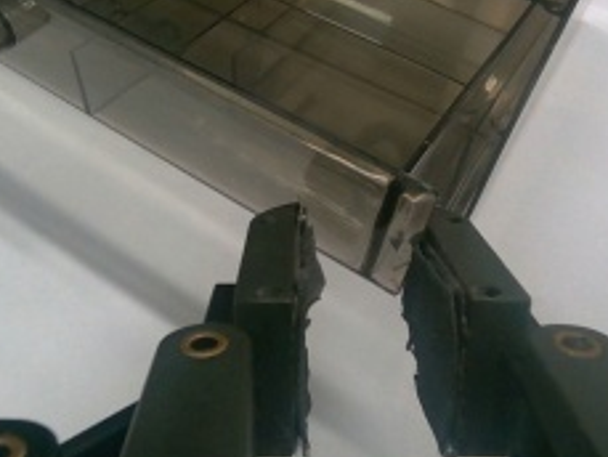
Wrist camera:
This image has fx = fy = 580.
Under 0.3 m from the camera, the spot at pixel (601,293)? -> Yes
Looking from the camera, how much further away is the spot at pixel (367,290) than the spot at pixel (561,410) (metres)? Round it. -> 0.09
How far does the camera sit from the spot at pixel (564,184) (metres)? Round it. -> 0.18
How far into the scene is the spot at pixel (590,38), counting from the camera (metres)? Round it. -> 0.23
